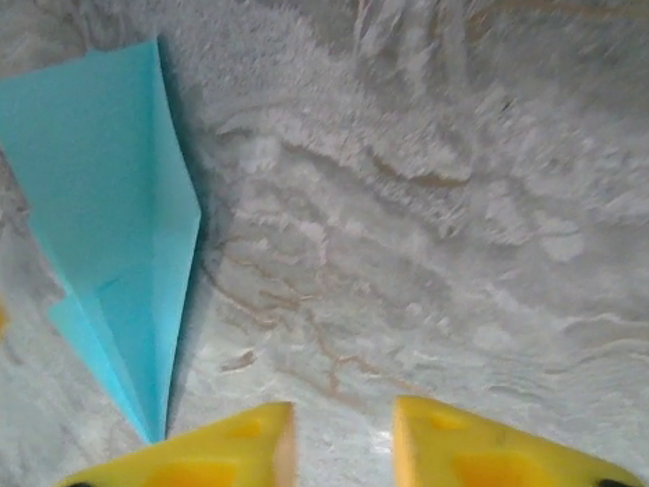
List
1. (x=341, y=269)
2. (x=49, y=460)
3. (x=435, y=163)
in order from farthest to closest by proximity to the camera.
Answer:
(x=49, y=460) > (x=341, y=269) > (x=435, y=163)

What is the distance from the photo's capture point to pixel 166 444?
0.076 meters

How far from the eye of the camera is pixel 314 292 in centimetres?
21.4

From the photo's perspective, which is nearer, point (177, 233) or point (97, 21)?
point (177, 233)

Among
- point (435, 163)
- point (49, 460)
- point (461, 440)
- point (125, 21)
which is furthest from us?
point (49, 460)

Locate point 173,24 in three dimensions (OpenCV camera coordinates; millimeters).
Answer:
(-72, -105, 255)

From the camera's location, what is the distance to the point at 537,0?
6.02 inches

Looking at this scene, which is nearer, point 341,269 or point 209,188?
point 341,269

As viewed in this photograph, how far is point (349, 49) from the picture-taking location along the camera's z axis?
0.195m

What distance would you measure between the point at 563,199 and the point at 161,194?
18.4 cm

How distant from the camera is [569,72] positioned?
14.9cm

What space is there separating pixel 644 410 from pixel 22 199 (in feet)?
1.219

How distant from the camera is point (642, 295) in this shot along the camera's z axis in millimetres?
143

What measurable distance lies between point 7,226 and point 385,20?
1.049 ft

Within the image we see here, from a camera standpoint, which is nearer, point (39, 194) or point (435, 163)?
point (435, 163)

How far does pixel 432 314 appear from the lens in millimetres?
183

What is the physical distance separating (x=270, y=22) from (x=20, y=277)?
269mm

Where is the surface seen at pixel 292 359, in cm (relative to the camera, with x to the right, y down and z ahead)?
(-1.3, 4.7, 22.5)

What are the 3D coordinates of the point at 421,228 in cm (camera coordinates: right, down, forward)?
(3.3, -0.5, 18.3)

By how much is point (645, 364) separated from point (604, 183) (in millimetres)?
50

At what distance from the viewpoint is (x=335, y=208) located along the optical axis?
205 millimetres

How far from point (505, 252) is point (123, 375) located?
0.638 ft

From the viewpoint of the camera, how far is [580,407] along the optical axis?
0.512 feet
